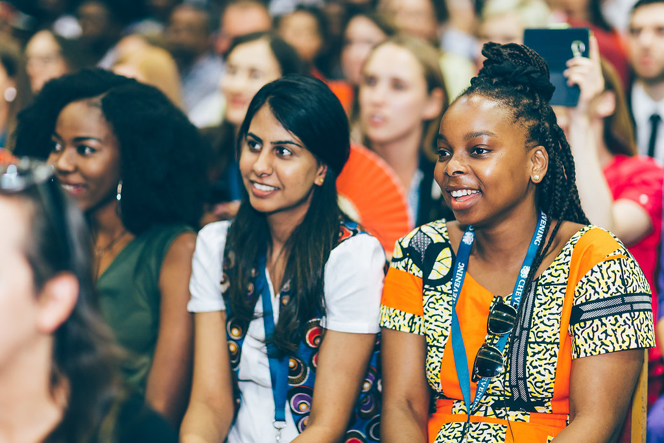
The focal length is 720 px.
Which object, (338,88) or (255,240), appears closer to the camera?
(255,240)

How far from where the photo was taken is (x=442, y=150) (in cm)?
216

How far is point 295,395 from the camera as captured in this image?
7.61 feet

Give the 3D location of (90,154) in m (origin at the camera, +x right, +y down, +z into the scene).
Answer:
(-0.91, -0.25, 2.71)

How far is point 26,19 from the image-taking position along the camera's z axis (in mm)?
7336

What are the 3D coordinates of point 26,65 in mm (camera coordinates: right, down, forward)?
(-1813, -927, 4281)

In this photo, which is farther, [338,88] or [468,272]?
[338,88]

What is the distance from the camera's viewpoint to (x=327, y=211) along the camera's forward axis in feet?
8.14

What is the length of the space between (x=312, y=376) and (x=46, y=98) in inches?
62.8

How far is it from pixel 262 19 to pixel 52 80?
2845mm

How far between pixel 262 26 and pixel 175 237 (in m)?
3.23

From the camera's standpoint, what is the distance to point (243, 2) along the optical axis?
5637 millimetres

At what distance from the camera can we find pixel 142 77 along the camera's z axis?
4.28 m

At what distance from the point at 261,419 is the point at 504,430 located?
776mm

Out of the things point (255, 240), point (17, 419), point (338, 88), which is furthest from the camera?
point (338, 88)

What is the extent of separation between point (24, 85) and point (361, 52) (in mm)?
2164

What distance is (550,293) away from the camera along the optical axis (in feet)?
6.67

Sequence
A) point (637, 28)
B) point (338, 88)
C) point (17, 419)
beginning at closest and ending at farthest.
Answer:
point (17, 419)
point (637, 28)
point (338, 88)

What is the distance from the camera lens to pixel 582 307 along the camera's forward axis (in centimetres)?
197

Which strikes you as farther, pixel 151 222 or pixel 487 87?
pixel 151 222

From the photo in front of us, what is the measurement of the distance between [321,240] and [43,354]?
111 cm

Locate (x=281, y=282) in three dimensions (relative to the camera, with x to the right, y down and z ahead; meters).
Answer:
(-0.17, 0.20, 2.39)

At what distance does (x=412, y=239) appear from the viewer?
230 centimetres
